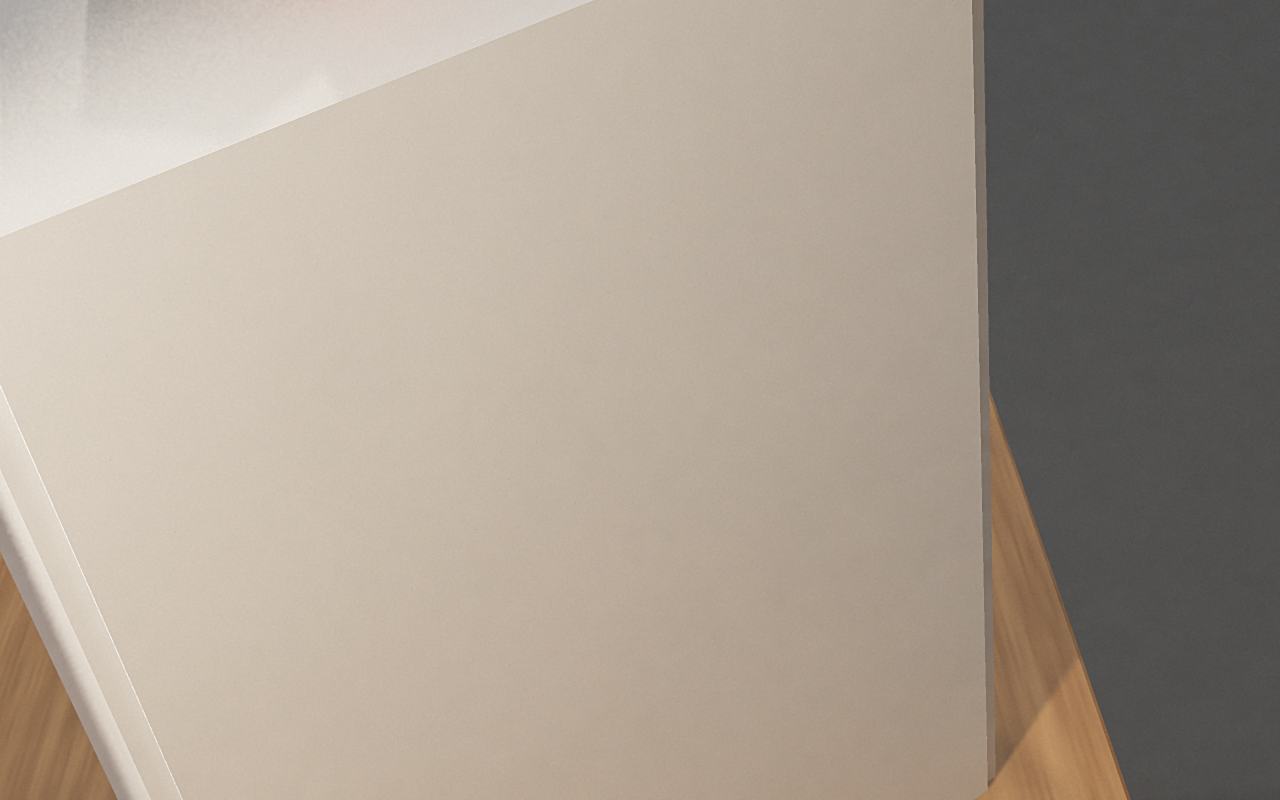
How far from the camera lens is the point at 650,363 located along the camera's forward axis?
542 mm

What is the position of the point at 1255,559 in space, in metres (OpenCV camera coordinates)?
(0.651, 0.169, 1.844)

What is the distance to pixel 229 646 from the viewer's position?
1.638 ft

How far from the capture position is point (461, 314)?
492 millimetres

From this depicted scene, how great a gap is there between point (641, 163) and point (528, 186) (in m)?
0.038

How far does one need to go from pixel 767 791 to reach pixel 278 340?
1.021 ft

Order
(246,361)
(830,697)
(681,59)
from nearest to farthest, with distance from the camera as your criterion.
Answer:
(246,361) → (681,59) → (830,697)

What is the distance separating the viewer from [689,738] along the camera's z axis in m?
0.637

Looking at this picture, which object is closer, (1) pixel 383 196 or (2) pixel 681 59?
(1) pixel 383 196

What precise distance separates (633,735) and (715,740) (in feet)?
0.137

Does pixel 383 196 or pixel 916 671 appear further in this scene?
pixel 916 671

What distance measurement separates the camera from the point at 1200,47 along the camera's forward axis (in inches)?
108.59

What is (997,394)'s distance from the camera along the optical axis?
2.125 m

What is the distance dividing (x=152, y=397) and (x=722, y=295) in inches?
7.19

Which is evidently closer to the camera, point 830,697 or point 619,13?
point 619,13

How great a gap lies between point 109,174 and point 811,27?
0.210 m

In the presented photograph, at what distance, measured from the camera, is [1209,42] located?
2.767 m

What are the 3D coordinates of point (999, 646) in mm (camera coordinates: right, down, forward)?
(174, 119, 841)

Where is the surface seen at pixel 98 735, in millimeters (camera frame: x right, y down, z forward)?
(-199, 123, 640)

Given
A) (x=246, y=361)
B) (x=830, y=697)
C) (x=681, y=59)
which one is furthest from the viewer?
(x=830, y=697)

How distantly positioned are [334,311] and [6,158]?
0.091m

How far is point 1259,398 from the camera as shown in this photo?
2.053 m

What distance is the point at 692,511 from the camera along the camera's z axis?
1.913 ft
